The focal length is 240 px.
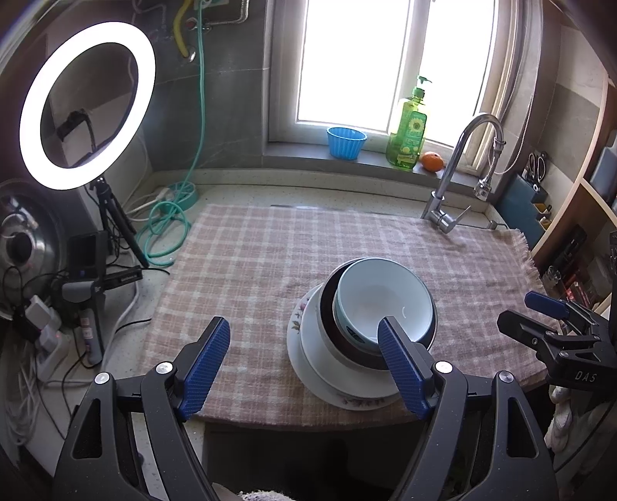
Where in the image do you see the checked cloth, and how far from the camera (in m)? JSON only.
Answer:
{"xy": [269, 262], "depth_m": 0.383}

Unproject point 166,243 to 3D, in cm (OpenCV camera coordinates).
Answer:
(-28.4, -2.6, 43.0)

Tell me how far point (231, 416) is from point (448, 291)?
395mm

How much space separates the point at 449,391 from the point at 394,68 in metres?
0.709

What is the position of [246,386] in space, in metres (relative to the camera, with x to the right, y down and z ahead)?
(-0.070, 0.159, 0.253)

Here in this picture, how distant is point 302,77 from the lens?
0.507m

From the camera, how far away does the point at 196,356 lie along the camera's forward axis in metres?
0.085

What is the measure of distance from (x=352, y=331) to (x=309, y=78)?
63.0 centimetres

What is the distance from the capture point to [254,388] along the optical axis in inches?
9.90

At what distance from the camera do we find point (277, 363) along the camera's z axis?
27.5 cm

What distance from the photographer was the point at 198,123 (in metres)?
0.481

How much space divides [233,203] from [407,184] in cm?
45.4

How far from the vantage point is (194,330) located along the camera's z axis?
293mm

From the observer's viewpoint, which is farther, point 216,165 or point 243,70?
point 216,165

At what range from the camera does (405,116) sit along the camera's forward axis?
467 millimetres

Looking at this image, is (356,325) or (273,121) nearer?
(356,325)

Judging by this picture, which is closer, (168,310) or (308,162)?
(168,310)

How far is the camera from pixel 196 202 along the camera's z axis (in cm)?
52.9
